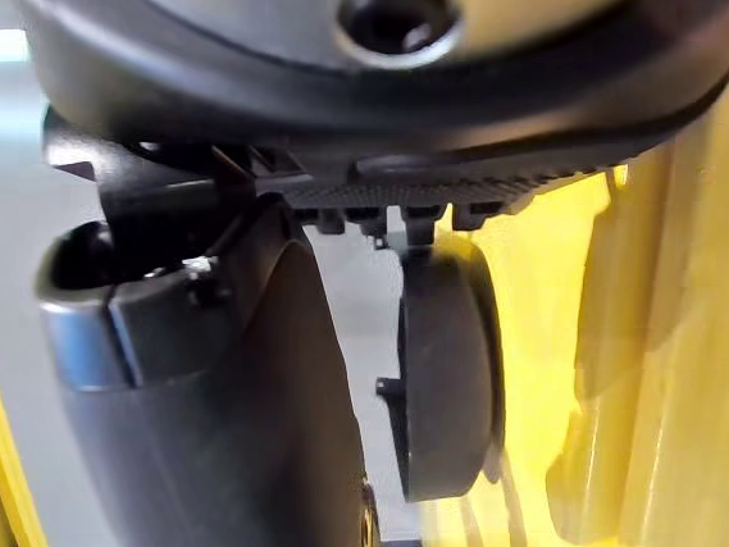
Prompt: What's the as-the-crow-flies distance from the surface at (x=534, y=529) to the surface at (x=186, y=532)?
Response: About 13.3 centimetres.

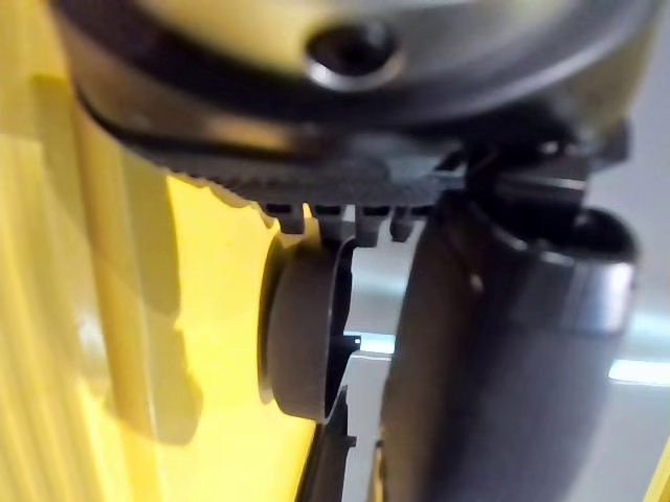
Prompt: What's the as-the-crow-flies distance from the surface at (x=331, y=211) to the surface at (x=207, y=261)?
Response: About 5.0 centimetres.

